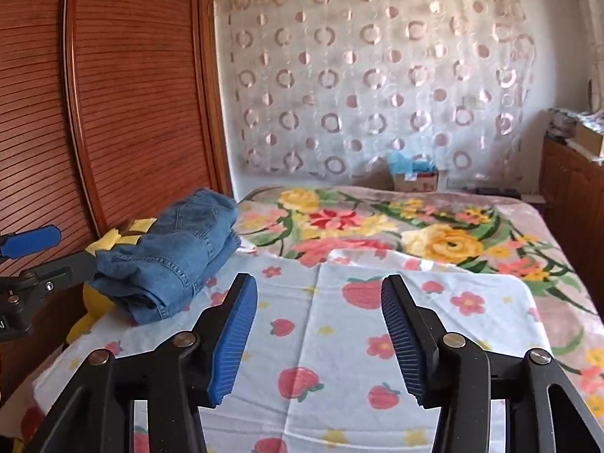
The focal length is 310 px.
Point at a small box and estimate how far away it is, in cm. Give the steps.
Location: (405, 182)
Edges: (393, 184), (438, 181)
Apparent size = √((438 - 393)² + (184 - 181)²) = 45 px
Real size ≈ 31.5 cm
Depth = focal length × real size / apparent size = 310 × 31.5 / 45 = 217.0 cm
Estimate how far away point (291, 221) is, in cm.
138.0
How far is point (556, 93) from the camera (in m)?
1.749
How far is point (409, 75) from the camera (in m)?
2.051
